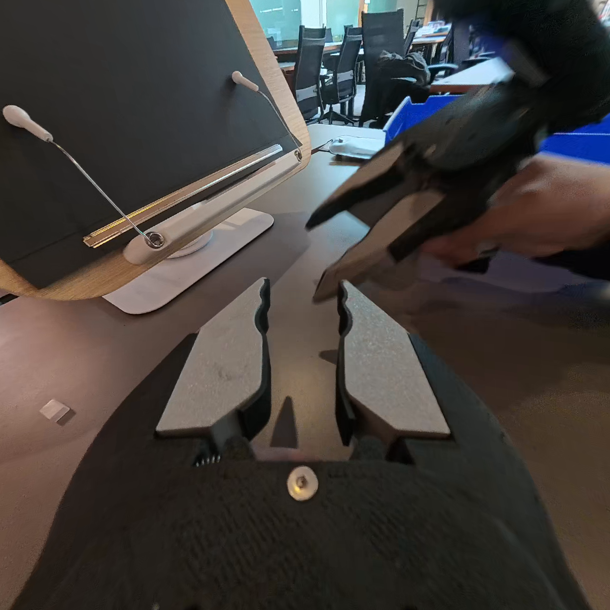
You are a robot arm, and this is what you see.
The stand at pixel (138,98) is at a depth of 7.4 inches.
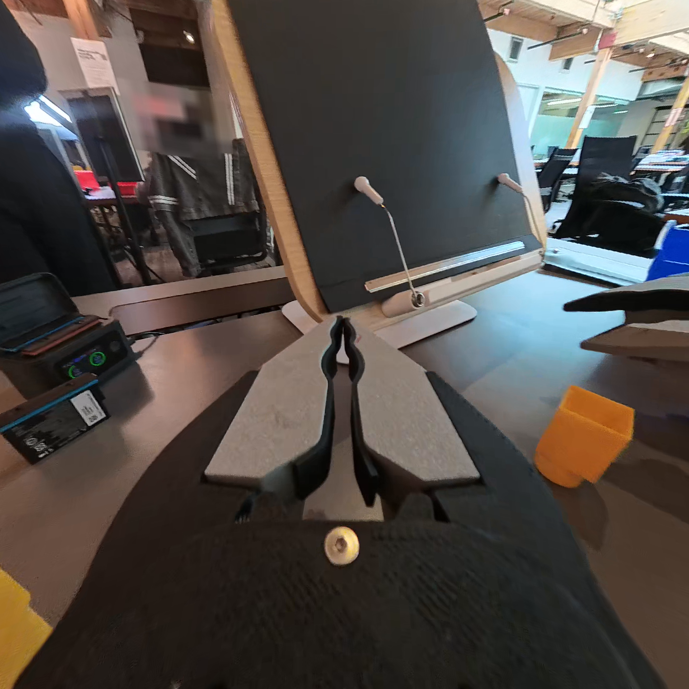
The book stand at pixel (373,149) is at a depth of 8.4 inches.
